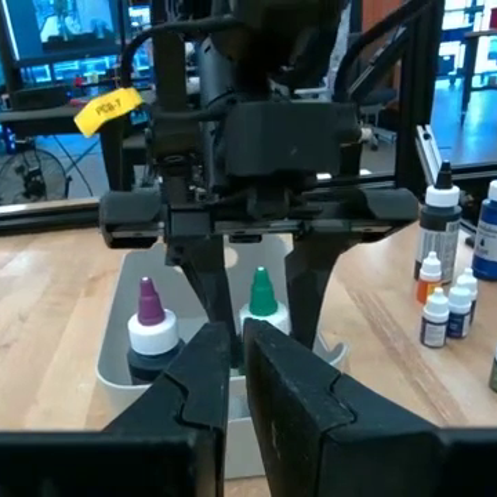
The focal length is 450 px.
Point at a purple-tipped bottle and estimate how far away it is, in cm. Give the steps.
Pixel: (153, 337)
Endpoints: (129, 331), (177, 331)
Size in the image = 177 - 129 = 48 px
Real size ≈ 2.7 cm
Depth = focal length * real size / size in the image = 450 * 2.7 / 48 = 25.3 cm
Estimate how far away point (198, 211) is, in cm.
24.6
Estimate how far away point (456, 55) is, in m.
3.814
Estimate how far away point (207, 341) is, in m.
0.090
